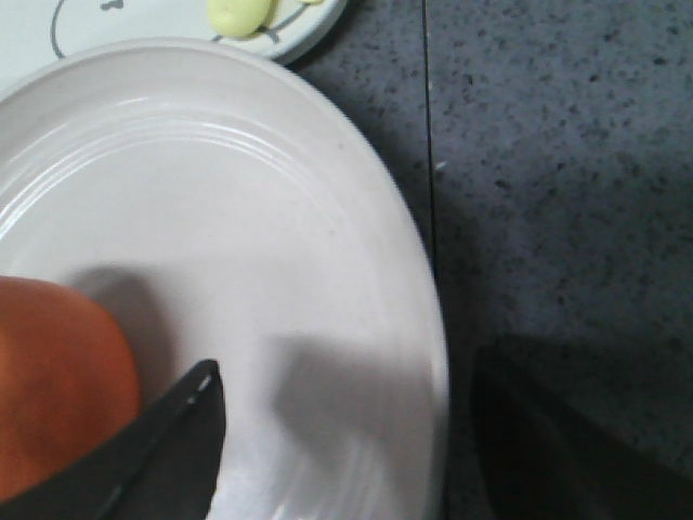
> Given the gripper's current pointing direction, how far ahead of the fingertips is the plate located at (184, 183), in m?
0.07 m in the pointing direction.
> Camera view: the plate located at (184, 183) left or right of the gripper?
For the plate located at (184, 183), it's left.
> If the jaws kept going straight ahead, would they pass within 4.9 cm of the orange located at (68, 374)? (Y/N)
N.
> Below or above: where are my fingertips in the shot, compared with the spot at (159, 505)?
The fingertips appear above the spot at (159, 505) in the shot.
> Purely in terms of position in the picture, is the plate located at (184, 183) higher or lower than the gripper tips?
In the picture, the plate located at (184, 183) appears higher than the gripper tips.
